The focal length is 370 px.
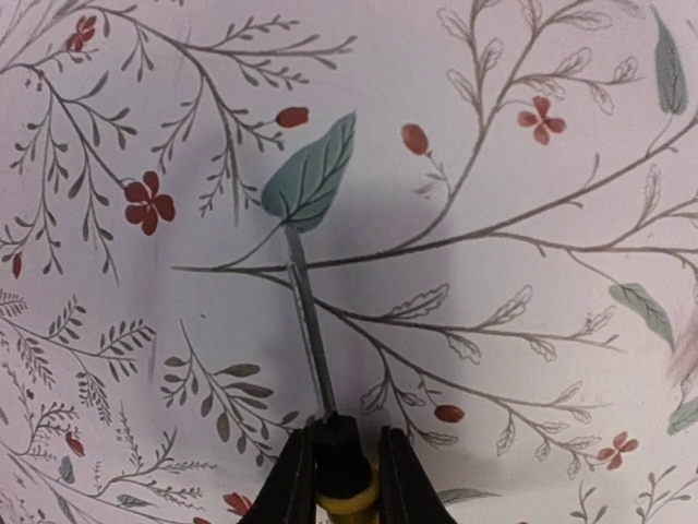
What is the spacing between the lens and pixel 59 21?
96mm

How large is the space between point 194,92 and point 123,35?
41mm

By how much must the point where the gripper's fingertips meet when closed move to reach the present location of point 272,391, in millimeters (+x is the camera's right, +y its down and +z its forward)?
(-21, -14, 5)

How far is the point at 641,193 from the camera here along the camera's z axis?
7.7cm

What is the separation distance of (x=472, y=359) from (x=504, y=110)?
6.3 cm

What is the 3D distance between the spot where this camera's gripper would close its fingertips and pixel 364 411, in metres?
0.011

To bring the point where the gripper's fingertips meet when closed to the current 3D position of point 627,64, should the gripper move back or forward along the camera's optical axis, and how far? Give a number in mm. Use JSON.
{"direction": "back", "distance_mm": 21}

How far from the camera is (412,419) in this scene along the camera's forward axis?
0.094 metres

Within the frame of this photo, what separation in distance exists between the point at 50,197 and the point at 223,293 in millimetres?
80

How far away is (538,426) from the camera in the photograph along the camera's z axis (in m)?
0.089

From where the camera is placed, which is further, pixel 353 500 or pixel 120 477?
pixel 120 477

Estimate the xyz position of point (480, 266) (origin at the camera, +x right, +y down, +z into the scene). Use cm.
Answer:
(3.3, 0.2, 8.6)

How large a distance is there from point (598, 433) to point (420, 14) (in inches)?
5.09

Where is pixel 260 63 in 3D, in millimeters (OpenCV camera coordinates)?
(-23, -51, 88)

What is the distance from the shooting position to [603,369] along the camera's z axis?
8.4 cm

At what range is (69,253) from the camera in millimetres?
105

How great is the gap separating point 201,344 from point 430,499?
0.241ft

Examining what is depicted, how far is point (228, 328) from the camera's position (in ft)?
0.321

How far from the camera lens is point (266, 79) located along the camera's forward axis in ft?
0.288

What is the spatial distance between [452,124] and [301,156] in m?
0.038

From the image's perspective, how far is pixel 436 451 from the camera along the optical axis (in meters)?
0.094

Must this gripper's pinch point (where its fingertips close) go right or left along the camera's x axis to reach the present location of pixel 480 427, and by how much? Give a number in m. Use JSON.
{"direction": "right", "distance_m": 0.037}

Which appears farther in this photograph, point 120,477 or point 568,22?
point 120,477

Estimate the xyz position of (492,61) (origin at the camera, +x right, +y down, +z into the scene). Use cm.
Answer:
(3.7, -4.9, 7.9)

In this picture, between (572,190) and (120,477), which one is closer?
(572,190)
